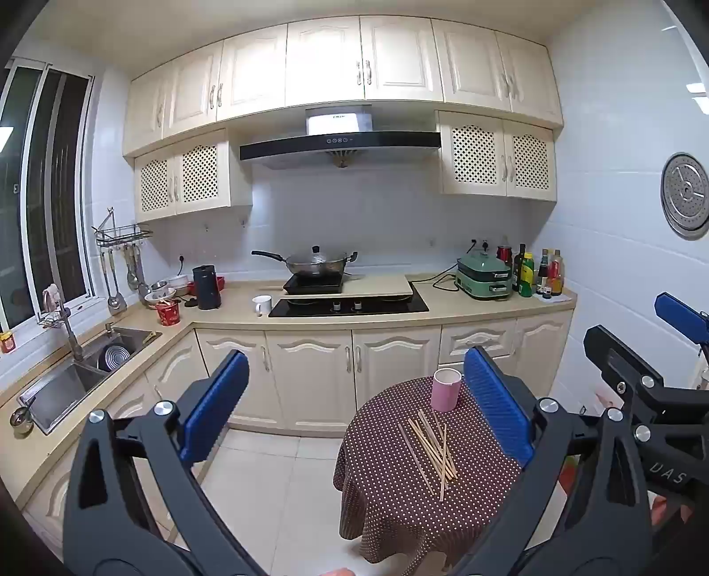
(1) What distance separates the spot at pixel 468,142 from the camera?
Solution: 1.19 m
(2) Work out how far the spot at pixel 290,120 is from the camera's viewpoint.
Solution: 1.24 m
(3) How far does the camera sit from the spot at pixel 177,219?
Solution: 1.63 m
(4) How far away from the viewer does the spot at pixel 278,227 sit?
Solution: 1.64 m
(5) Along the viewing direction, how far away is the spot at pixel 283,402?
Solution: 1.30 m
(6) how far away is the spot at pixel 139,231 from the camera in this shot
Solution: 1.35 m
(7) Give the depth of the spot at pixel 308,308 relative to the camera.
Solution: 1.31 m
